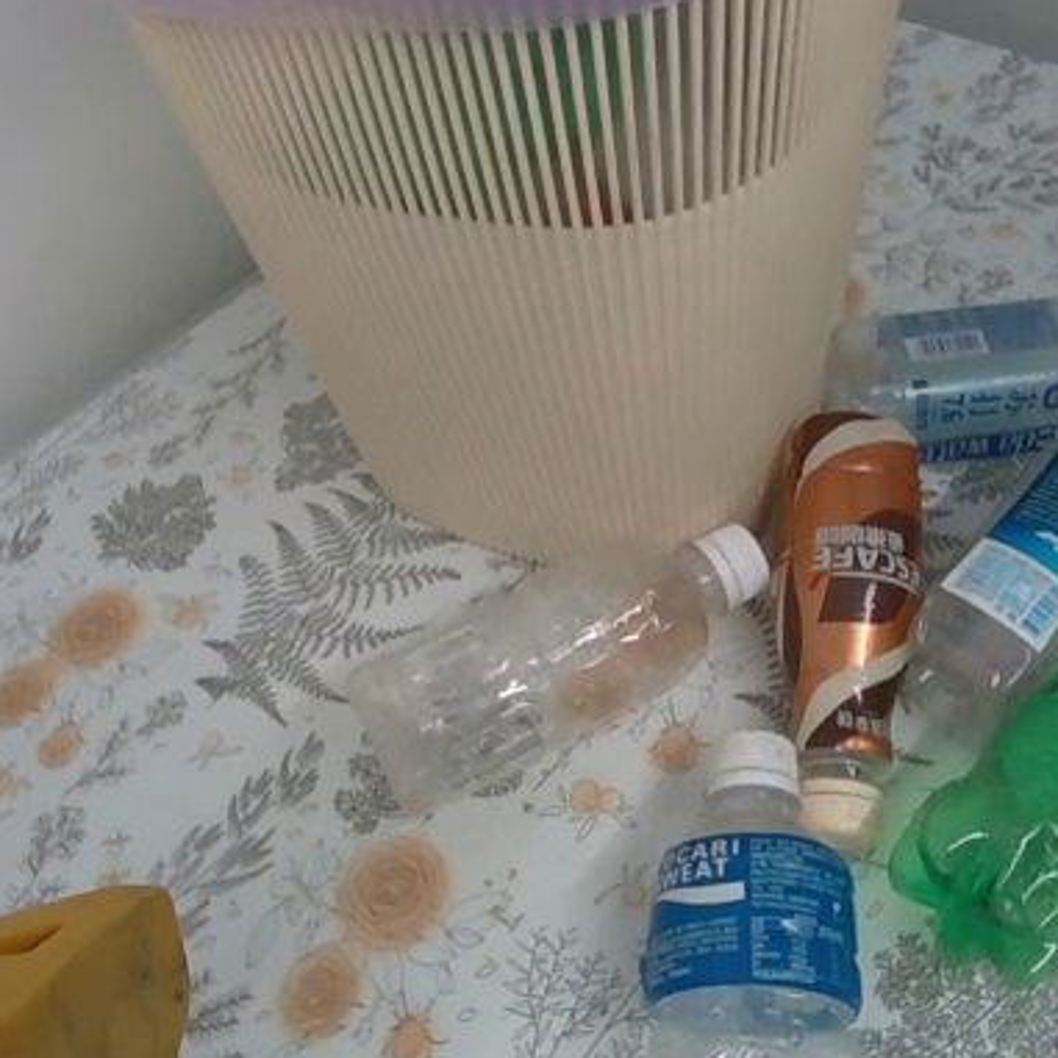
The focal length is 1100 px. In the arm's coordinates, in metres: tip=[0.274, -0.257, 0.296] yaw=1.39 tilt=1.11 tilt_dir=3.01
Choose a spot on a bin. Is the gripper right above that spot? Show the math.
Bin: pixel (562, 281)
Spot straight below the gripper: below the picture
Offset right in the picture ≈ -0.029 m
Offset up in the picture ≈ 0.223 m
Picture right, in the arm's axes = (cos(yaw), sin(yaw)) = (cos(1.39), sin(1.39)) = (0.180, 0.984)
Picture up, in the arm's axes = (-sin(yaw), cos(yaw)) = (-0.984, 0.180)
Move = offset right × picture right + offset up × picture up = -0.029 × (0.180, 0.984) + 0.223 × (-0.984, 0.180) = (-0.225, 0.012) m
Goal = tip + move = (0.274, -0.257) + (-0.225, 0.012) = (0.049, -0.245) m
Length of the move = √((-0.225)² + 0.012²) = 0.225 m
Lined up (within 0.02 m)? 0.225 ≥ 0.02, so no
